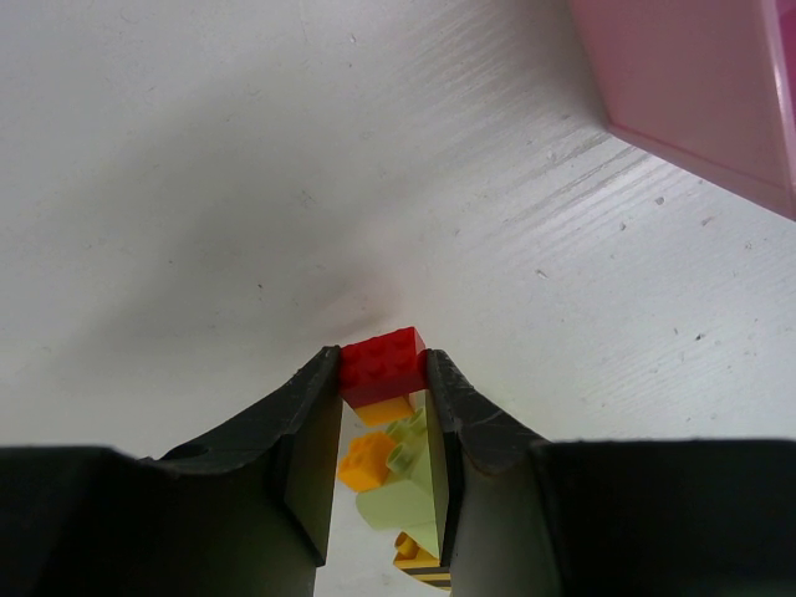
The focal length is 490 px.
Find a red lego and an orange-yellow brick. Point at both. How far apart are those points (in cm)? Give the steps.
Red lego: pixel (382, 367), depth ≈ 13.7 cm
Orange-yellow brick: pixel (363, 472), depth ≈ 15.8 cm
Gap in the image plane ≈ 3.7 cm
Depth gap = 15.8 - 13.7 = 2.1 cm
Distance = √(gap in the image plane² + depth gap²) = √(3.7² + 2.1²) = 4.3 cm
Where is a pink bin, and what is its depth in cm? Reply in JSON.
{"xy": [694, 74], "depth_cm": 8.9}
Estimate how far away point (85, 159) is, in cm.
13.4
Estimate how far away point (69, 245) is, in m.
0.146
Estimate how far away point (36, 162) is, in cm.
13.3
